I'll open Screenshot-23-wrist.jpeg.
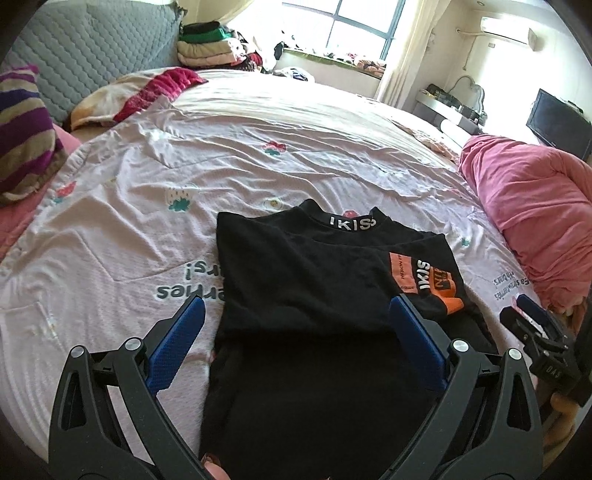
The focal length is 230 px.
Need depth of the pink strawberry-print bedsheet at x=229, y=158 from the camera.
~43.0 cm
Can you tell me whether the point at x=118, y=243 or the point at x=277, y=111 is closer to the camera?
the point at x=118, y=243
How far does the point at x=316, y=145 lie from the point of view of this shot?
~56.5 cm
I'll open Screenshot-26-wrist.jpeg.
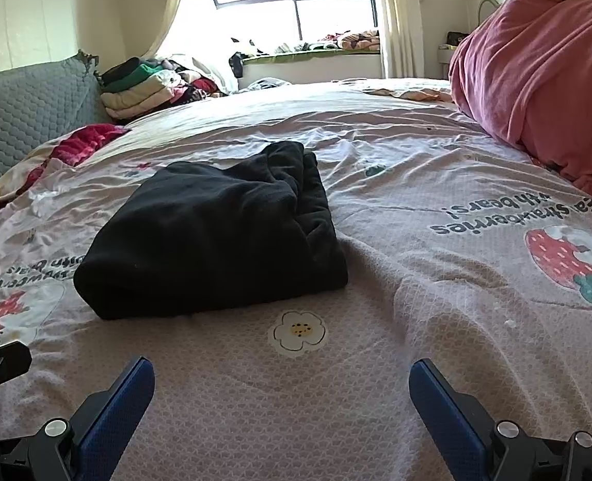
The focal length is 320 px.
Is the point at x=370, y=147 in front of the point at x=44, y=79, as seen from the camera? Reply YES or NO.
YES
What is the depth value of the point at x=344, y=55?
~259.3 cm
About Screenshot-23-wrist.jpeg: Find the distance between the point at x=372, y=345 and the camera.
~22.2 cm
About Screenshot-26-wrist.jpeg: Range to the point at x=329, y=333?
~17.6 cm
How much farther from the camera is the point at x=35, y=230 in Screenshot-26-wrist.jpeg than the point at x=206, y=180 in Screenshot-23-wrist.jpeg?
6.1 cm
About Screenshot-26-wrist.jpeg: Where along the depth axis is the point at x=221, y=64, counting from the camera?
~235.4 cm
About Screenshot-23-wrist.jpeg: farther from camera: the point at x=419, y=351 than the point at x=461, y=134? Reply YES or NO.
NO
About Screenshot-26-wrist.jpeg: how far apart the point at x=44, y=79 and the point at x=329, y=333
~189.5 cm
